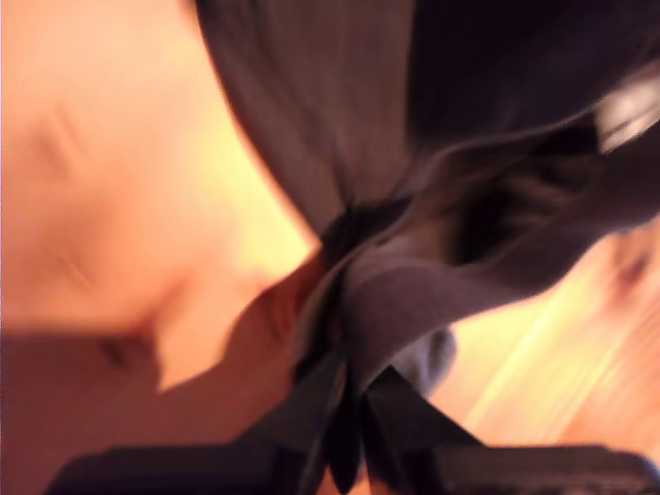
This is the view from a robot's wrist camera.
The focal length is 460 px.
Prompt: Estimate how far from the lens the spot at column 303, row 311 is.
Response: about 20.8 centimeters

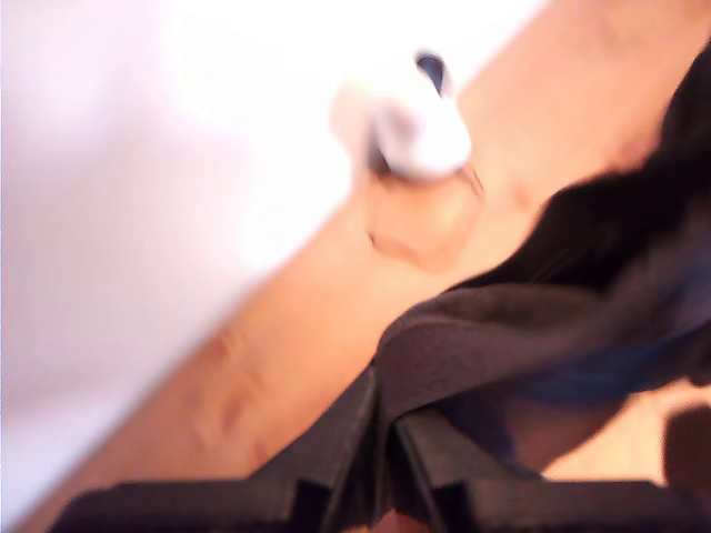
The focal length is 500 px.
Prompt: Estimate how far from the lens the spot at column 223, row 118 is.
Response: about 41.4 centimeters

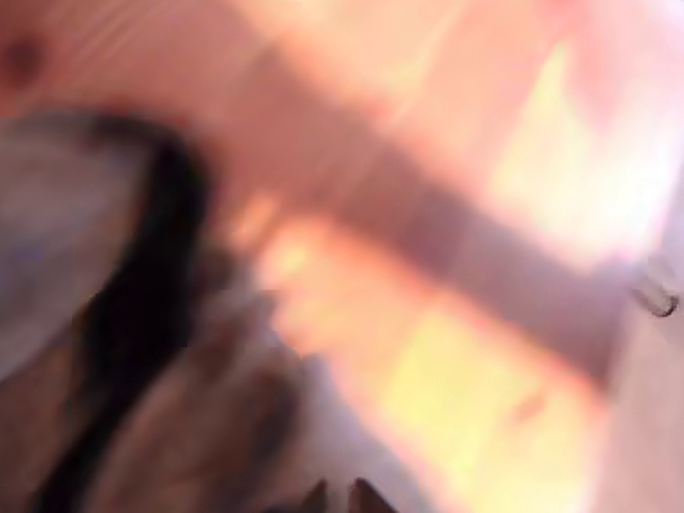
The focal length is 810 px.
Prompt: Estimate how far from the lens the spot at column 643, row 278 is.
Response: about 37.3 centimeters

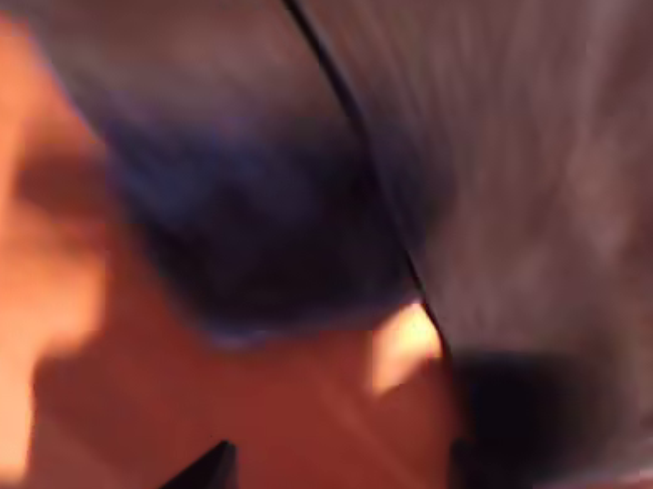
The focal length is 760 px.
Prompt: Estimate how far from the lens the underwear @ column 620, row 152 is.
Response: about 17.3 centimeters

